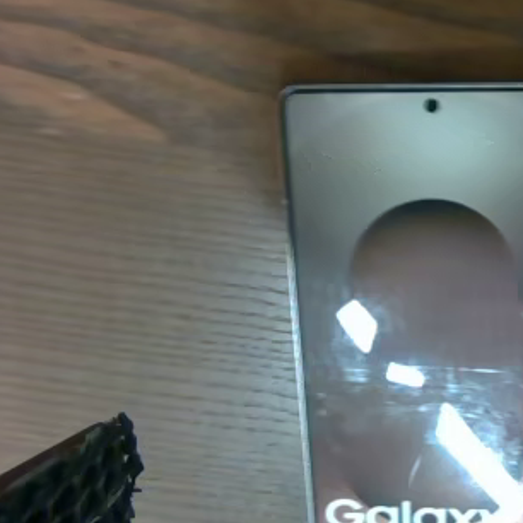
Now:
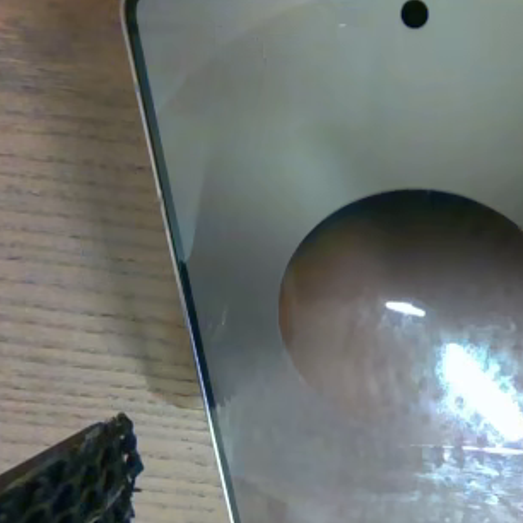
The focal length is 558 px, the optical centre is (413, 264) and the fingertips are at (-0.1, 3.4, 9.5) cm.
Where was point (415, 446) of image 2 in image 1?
[429, 368]
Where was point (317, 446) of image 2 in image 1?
[365, 370]
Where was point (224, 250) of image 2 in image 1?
[319, 235]
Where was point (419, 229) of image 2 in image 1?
[432, 224]
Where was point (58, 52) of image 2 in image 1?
[232, 126]
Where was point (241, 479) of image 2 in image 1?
[314, 396]
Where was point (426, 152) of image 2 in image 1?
[436, 179]
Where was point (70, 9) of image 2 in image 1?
[243, 103]
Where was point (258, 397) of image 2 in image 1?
[332, 335]
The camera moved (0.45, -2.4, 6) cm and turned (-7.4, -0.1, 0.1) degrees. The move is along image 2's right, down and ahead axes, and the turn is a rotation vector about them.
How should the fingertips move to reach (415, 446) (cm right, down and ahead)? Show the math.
Same point in image 1: (429, 368)
Lens distortion: small
With the camera's turn undone = (429, 368) rotated by (7.4, 0.1, -0.1) degrees = (430, 295)
Parallax in y = 295 - 446 = -151 px
Pixels from centre = 295 - 264 = 31 px
Depth = (focal length × move down - pixels from centre × move ahead) / parallax = (558 × (-2.4) - 31 × 6) / (-151) = (-1339.2 - 186) / (-151) = -1525.2 / (-151) = 10.1 cm
Right of the camera = (x - centre x) × depth / focal length = (415 - 413) × 10.1 / 558 = 0.0 cm
Down from the camera = (y - centre y) × depth / focal length = (446 - 264) × 10.1 / 558 = 3.3 cm
From the fingertips = (right, down, depth) - fingertips = (0.0, 3.3, 10.1) - (-0.1, 3.4, 9.5) = (0.1, -0.1, 0.6) cm
Would the fingertips close on that exact spot? maybe
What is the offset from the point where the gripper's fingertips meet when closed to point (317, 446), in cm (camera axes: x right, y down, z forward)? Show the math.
Same point in image 1: (365, 370)
Lens distortion: small
With the camera's turn undone = (365, 370) rotated by (7.4, 0.1, -0.1) degrees = (367, 297)
Parallax in y = 297 - 446 = -149 px
Pixels from centre = 297 - 264 = 33 px
Depth = (focal length × move down - pixels from centre × move ahead) / parallax = (558 × (-2.4) - 33 × 6) / (-149) = (-1339.2 - 198) / (-149) = -1537.2 / (-149) = 10.3 cm
Right of the camera = (x - centre x) × depth / focal length = (317 - 413) × 10.3 / 558 = -1.8 cm
Down from the camera = (y - centre y) × depth / focal length = (446 - 264) × 10.3 / 558 = 3.4 cm
From the fingertips = (right, down, depth) - fingertips = (-1.8, 3.4, 10.3) - (-0.1, 3.4, 9.5) = (-1.7, 0.0, 0.8) cm
Would the fingertips close on that exact spot? maybe
